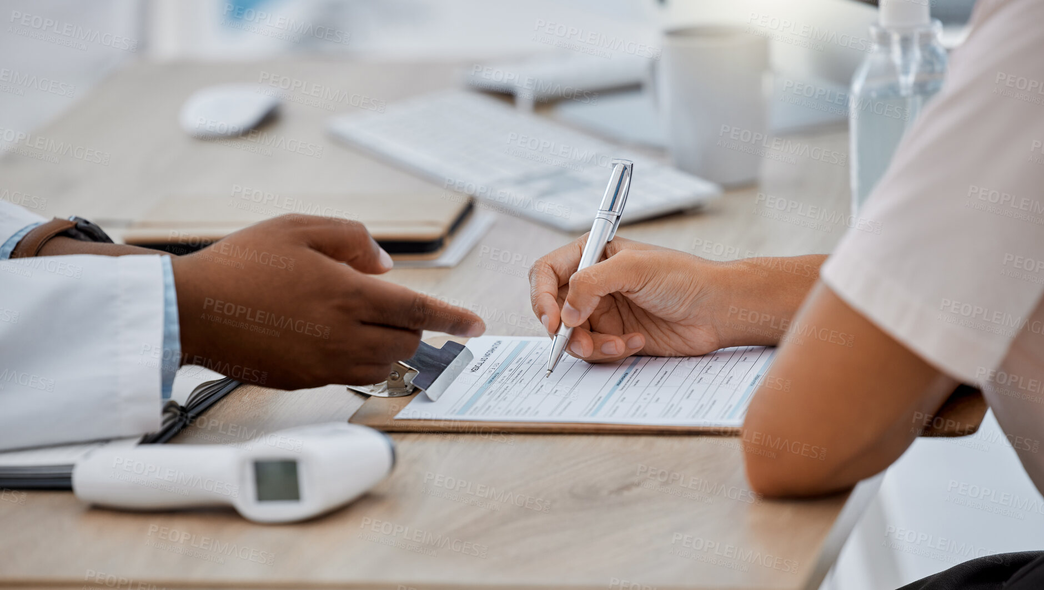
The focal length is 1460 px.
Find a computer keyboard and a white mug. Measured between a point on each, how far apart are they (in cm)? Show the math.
Computer keyboard: pixel (513, 160), depth ≈ 114.6 cm
White mug: pixel (714, 100), depth ≈ 108.3 cm
Offset across the image ≈ 15.4 cm
Depth offset = 114.6 − 108.3 = 6.3 cm
Straight-line distance = √(offset across the image² + depth offset²) = √(15.4² + 6.3²) = 16.6 cm
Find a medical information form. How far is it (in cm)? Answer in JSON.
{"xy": [596, 387], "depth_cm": 77.2}
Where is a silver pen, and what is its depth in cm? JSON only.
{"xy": [598, 240], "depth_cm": 83.5}
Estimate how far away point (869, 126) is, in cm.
96.3
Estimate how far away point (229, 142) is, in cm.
125.5
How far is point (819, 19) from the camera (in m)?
1.13
